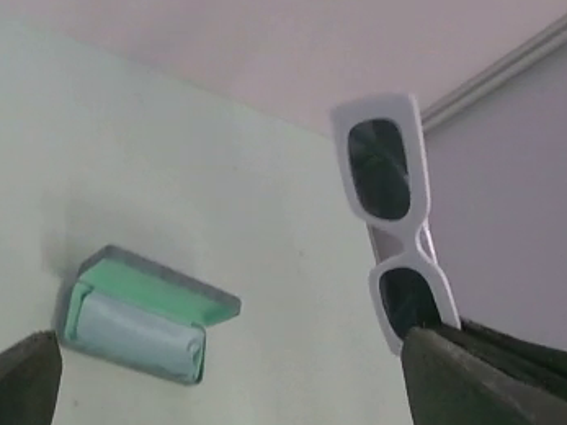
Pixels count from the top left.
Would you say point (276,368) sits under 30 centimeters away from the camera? No
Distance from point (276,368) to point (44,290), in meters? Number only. 0.298
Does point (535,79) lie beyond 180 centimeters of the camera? No
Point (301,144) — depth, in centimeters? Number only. 100.9
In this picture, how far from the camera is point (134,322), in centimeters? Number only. 64.5
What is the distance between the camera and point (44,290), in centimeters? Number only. 59.6
